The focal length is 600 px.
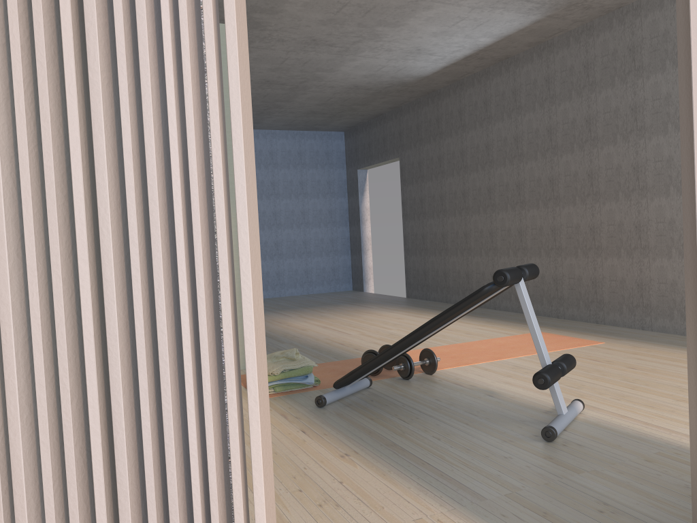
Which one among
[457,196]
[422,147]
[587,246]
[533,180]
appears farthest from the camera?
[422,147]

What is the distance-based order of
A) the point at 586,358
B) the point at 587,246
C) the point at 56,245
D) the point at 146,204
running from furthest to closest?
1. the point at 587,246
2. the point at 586,358
3. the point at 146,204
4. the point at 56,245

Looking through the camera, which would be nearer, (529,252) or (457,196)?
(529,252)

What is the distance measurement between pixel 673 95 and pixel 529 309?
301 centimetres

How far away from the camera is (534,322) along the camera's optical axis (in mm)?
2838

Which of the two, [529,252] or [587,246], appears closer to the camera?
[587,246]

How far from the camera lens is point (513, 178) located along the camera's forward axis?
6.56 metres

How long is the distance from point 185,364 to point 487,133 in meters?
6.57

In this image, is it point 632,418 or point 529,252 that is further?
point 529,252

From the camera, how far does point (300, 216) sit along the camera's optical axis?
33.4ft

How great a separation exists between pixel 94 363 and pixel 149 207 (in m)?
0.21

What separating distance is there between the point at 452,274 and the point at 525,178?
71.1 inches

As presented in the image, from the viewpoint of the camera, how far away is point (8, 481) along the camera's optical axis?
0.74 m

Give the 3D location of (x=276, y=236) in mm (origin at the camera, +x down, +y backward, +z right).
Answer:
(-412, -10014, -1203)

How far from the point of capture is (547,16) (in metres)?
5.27

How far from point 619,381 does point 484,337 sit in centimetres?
175

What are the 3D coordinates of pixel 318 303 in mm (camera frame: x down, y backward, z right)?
(606, -8742, -429)

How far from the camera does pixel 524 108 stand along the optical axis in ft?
20.8

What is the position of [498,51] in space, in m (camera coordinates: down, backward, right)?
(-2.17, -6.24, 1.55)

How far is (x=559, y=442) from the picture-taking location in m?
2.59

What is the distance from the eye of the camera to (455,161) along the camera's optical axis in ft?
24.7

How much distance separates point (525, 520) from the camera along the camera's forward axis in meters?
1.92

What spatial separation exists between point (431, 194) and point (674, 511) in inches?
252
